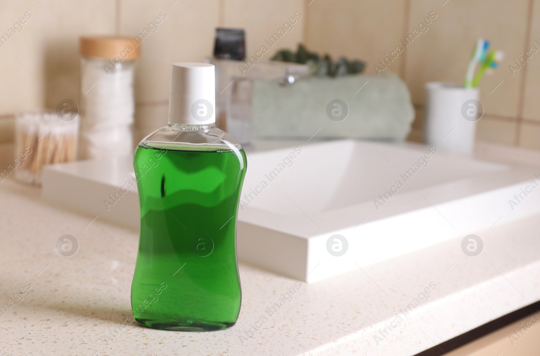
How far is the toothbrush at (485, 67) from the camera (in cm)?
190.7
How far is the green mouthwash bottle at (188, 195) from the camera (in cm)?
137.9
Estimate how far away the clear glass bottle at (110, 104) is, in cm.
180.5
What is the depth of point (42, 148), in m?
1.764
